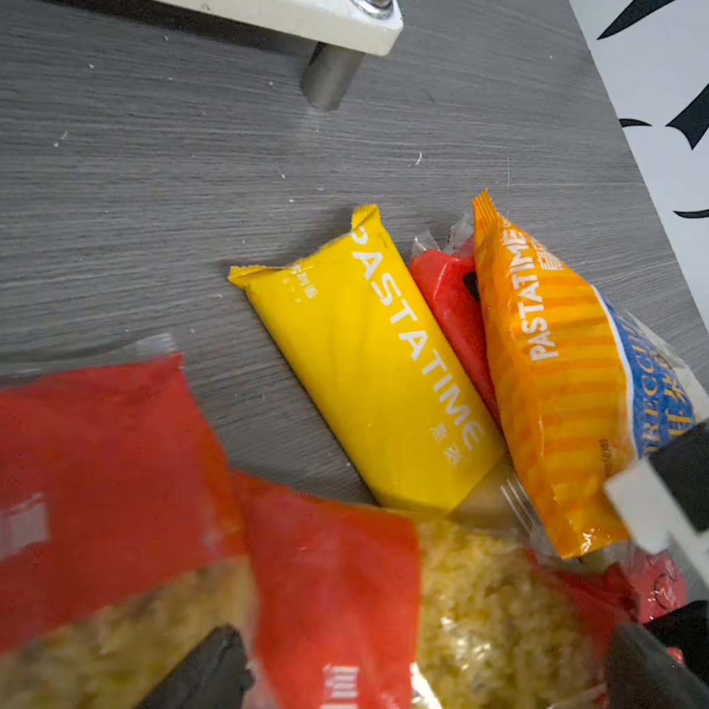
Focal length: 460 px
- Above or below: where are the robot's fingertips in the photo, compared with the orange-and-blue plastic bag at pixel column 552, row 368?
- In the photo, the robot's fingertips are below the orange-and-blue plastic bag at pixel column 552, row 368.
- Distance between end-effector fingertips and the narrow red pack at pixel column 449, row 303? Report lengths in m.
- The fingertips are 0.194 m from the narrow red pack at pixel column 449, row 303.
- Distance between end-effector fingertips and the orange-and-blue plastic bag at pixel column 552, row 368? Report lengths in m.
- The fingertips are 0.158 m from the orange-and-blue plastic bag at pixel column 552, row 368.
